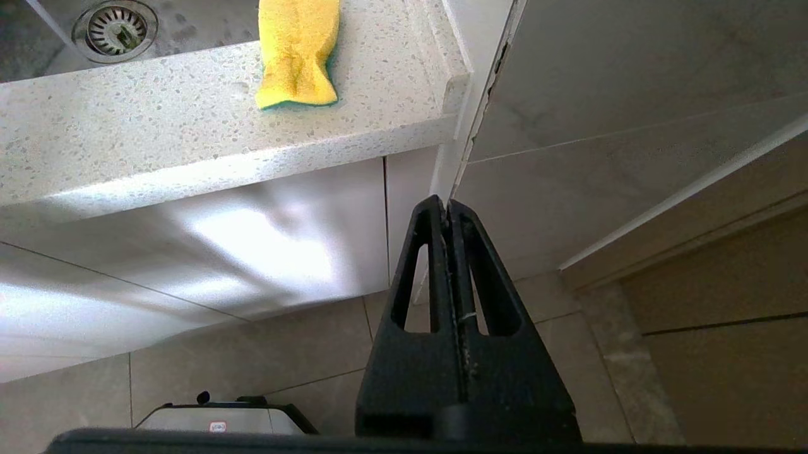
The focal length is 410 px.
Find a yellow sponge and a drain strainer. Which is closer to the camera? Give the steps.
Yellow sponge: at (298, 23), depth ≈ 30.6 cm
Drain strainer: at (116, 26), depth ≈ 63.3 cm
Comparison: 30.6 < 63.3
Answer: yellow sponge
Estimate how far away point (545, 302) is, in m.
1.234
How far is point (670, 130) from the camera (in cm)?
40.7
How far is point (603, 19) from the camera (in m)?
0.224
